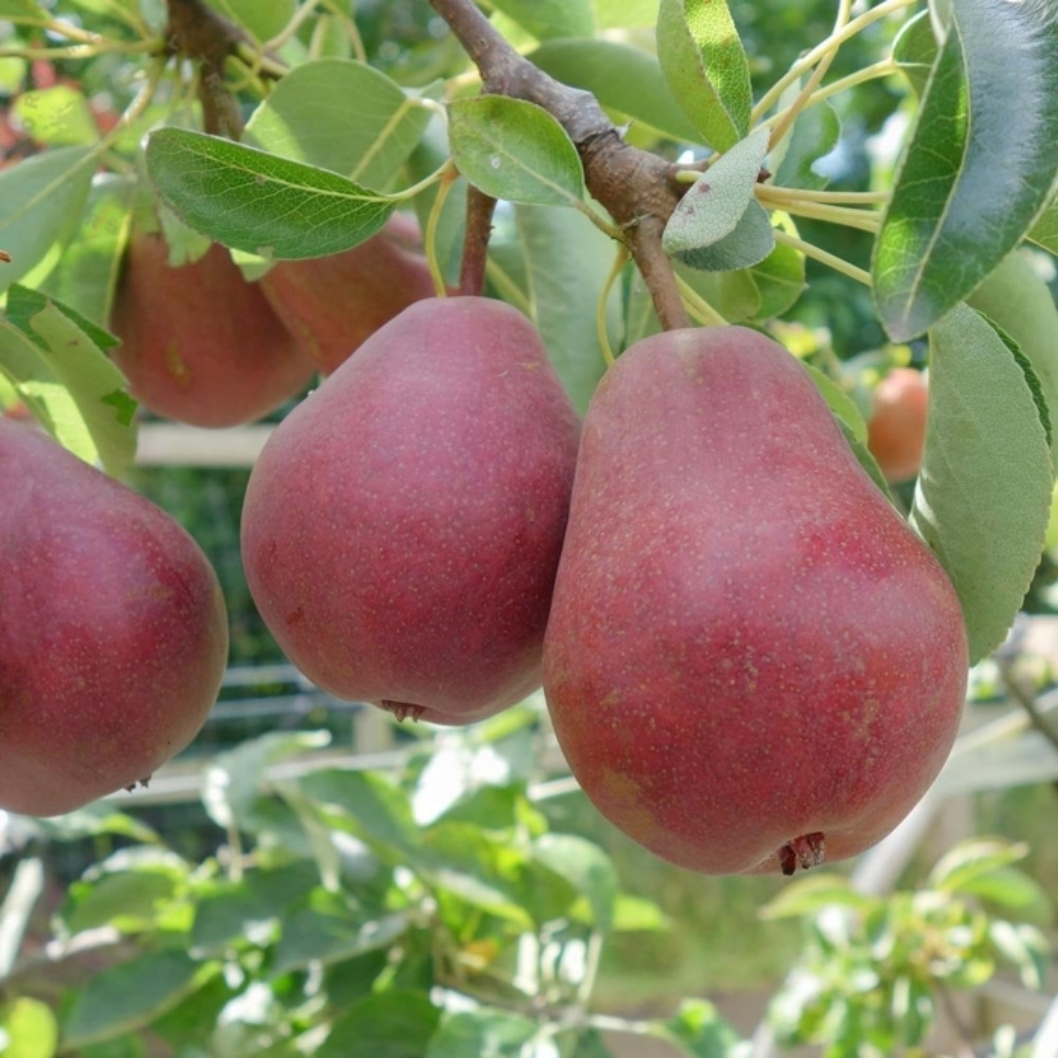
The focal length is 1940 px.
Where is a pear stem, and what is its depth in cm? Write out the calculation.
Pixel: (476, 242)
Edge pixels: (472, 296), (481, 191)
Span in pixels = sqrt((481 - 472)^2 + (296 - 191)^2) = 105 px
Physical span: about 2.1 cm
Depth = focal length * physical span / span in pixels = 1940 * 2.1 / 105 = 38.8 cm
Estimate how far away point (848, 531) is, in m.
0.330
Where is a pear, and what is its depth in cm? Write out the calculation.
Pixel: (744, 617)
Edge pixels: (676, 331), (803, 862)
Span in pixels = sqrt((803 - 676)^2 + (862 - 331)^2) = 546 px
Physical span: about 9.2 cm
Depth = focal length * physical span / span in pixels = 1940 * 9.2 / 546 = 32.7 cm
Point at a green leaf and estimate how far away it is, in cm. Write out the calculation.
Pixel: (981, 476)
Edge pixels: (972, 310), (993, 646)
Span in pixels = sqrt((993 - 972)^2 + (646 - 310)^2) = 337 px
Physical span: about 6.1 cm
Depth = focal length * physical span / span in pixels = 1940 * 6.1 / 337 = 35.1 cm
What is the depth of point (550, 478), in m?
0.360
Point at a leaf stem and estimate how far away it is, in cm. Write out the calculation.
Pixel: (819, 210)
Edge pixels: (757, 195), (878, 224)
Span in pixels = sqrt((878 - 757)^2 + (224 - 195)^2) = 124 px
Physical span: about 2.3 cm
Depth = focal length * physical span / span in pixels = 1940 * 2.3 / 124 = 36.0 cm
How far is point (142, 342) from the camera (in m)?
0.500
